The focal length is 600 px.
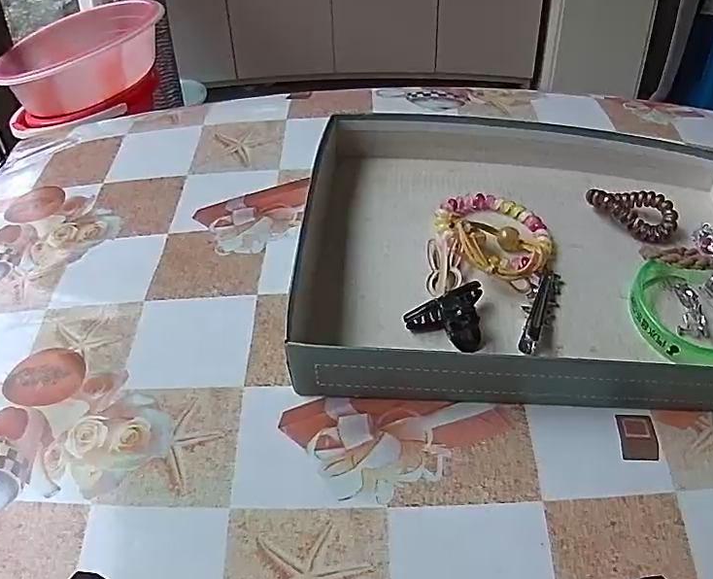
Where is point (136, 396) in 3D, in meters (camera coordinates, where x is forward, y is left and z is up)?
(0.279, 0.109, -0.050)

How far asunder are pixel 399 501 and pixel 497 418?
0.062 meters

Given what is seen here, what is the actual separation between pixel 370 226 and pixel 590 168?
0.566ft

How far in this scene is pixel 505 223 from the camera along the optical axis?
359 mm

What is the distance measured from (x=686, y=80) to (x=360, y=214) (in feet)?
5.392

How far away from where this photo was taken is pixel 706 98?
151.4 centimetres

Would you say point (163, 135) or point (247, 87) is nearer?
point (163, 135)

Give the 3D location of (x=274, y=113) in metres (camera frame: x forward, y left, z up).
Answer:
(0.465, 0.065, 0.143)

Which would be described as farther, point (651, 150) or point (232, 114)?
point (232, 114)

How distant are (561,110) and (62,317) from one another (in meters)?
0.410

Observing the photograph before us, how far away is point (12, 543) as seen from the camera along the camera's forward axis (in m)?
0.221

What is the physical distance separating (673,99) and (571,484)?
68.81 inches

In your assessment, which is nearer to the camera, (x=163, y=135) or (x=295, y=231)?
(x=295, y=231)

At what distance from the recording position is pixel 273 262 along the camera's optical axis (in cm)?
34.6

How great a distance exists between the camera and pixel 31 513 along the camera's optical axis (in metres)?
0.233

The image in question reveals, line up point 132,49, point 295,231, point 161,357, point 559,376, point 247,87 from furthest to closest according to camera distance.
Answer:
point 247,87
point 132,49
point 295,231
point 161,357
point 559,376

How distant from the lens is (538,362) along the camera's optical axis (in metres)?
0.245

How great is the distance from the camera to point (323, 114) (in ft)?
1.507

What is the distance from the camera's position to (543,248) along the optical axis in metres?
0.331

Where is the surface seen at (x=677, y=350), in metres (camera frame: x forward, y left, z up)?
(0.277, -0.165, -0.025)

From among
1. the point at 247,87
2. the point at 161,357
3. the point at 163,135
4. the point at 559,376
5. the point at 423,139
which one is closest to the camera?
the point at 559,376

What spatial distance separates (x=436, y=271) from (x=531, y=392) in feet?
0.303

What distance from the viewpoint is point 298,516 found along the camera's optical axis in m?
0.232
